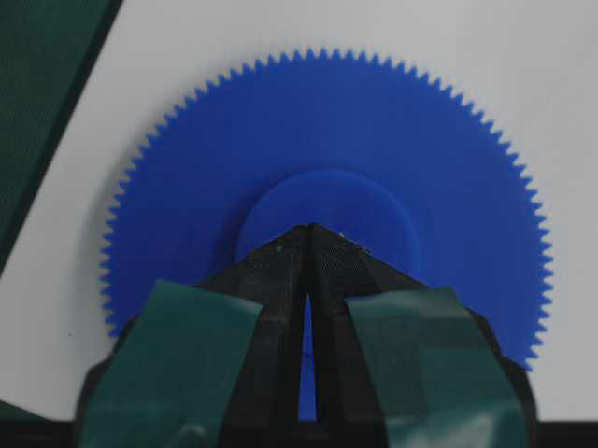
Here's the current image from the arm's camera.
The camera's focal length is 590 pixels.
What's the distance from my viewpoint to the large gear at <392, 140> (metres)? 0.185
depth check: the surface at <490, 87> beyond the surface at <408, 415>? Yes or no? Yes
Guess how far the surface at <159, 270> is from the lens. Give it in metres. 0.180
